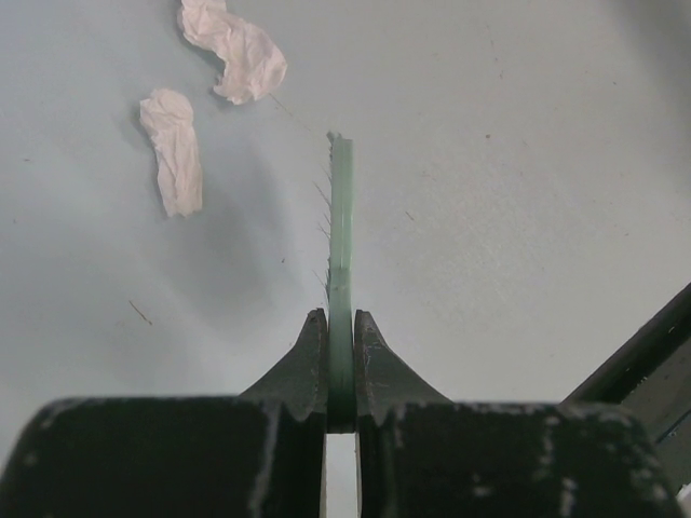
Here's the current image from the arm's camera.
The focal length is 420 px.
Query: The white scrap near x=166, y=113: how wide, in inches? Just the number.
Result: 1.3
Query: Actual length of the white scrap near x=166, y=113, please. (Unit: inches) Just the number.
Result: 4.0
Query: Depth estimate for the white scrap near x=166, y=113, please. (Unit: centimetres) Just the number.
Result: 33.7
